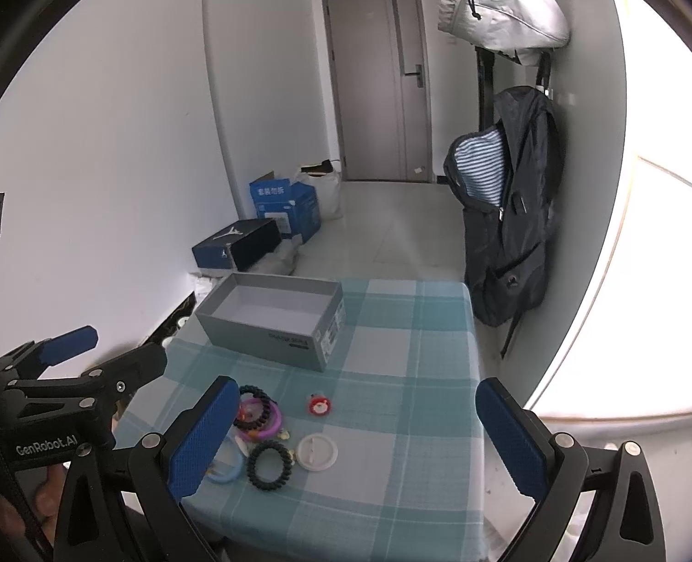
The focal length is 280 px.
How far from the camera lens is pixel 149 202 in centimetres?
90.3

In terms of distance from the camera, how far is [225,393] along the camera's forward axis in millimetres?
89

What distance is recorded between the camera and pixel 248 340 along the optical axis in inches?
12.93

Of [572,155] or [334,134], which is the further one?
[334,134]

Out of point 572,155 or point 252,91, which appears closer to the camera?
point 572,155

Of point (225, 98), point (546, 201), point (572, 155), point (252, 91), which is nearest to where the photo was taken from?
point (572, 155)

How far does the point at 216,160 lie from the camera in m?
1.21

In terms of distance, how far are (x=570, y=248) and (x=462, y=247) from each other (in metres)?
1.04

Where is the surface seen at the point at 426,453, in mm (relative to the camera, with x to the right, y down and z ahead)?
(73, 159, 220)

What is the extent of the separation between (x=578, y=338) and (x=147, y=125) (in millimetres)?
1436

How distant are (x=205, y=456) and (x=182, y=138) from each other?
1.33 m

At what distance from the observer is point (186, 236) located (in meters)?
1.11

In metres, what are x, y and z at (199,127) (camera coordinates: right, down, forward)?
(-0.683, -0.716, 1.046)

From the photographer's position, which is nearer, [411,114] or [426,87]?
[426,87]

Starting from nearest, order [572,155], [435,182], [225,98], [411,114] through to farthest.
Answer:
1. [572,155]
2. [225,98]
3. [411,114]
4. [435,182]

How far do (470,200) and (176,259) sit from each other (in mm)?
1138

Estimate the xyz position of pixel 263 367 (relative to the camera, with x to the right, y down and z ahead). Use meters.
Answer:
(-0.105, 0.108, 0.335)

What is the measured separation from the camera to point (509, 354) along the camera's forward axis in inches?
24.97

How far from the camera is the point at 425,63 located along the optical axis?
173.6 centimetres

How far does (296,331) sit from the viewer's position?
37.6 cm

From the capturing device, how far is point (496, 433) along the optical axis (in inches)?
3.05

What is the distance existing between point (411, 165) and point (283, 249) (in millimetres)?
1620

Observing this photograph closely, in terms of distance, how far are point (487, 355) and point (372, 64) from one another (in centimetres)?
238.6
